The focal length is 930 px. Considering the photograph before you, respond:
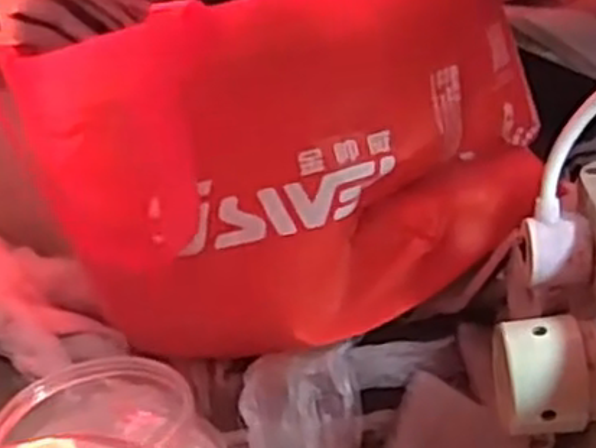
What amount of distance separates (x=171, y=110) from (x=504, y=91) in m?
0.22

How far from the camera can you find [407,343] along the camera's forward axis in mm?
579

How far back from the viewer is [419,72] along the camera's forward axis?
53.7 cm

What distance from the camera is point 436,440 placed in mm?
563

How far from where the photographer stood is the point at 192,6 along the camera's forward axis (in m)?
0.52

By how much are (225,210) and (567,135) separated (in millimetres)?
198

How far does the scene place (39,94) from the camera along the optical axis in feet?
1.91

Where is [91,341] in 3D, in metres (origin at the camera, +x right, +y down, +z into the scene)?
(-0.145, 0.085, 0.691)

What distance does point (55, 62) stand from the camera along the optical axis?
56.4cm

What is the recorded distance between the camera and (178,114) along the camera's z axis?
1.739 feet

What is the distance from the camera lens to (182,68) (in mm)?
526

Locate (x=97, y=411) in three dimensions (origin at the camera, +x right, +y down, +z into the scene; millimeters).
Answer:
(-104, 99, 503)

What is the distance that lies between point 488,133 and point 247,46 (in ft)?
0.60

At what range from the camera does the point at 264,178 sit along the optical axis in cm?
53.9

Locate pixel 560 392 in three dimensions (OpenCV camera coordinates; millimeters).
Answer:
(129, 82, 442)

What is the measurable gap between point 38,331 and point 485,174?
334 mm
